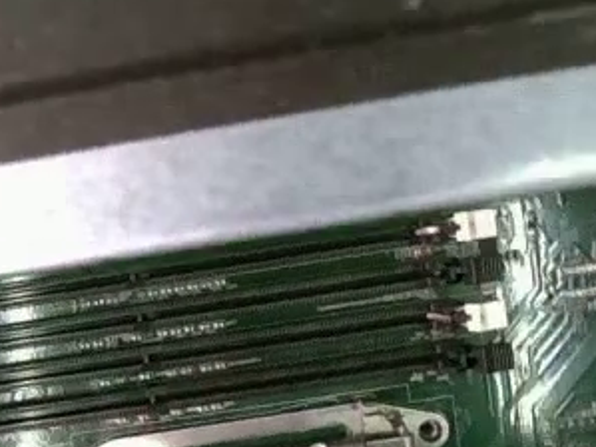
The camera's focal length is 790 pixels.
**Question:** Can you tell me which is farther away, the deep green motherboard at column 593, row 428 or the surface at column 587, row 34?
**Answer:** Looks like the deep green motherboard at column 593, row 428.

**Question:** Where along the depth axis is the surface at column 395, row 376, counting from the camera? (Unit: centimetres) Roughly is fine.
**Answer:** The camera is 20 cm from the surface at column 395, row 376.

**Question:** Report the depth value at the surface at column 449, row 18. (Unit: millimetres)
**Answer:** 48 mm from the camera.

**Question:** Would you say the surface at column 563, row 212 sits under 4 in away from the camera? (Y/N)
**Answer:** N.

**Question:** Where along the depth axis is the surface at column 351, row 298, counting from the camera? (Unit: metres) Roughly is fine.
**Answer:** Its depth is about 0.20 m.

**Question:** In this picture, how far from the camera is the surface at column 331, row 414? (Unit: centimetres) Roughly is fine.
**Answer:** The camera is 20 cm from the surface at column 331, row 414.

